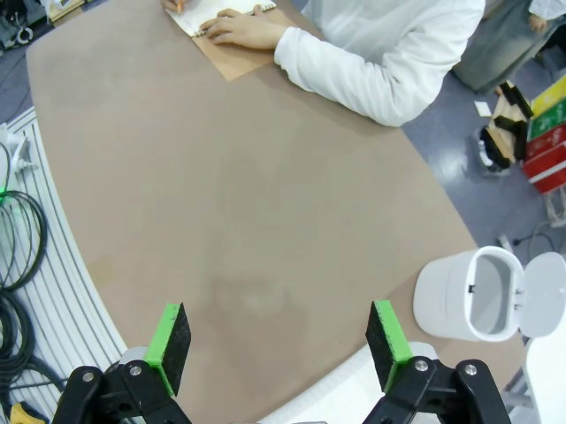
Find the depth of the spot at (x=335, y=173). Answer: The camera is 0.523 m from the spot at (x=335, y=173).
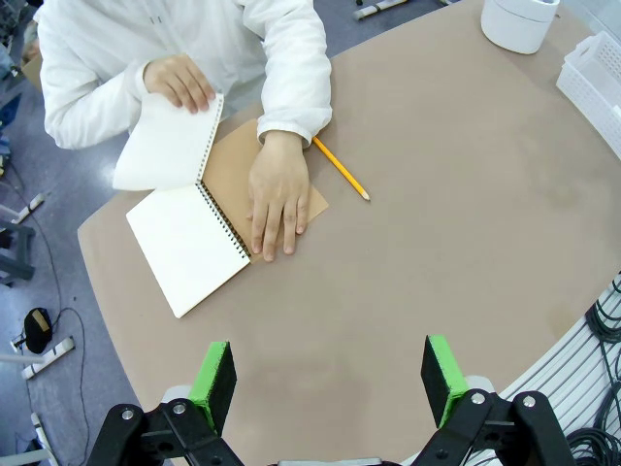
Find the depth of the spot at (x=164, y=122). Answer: The camera is 0.517 m from the spot at (x=164, y=122).
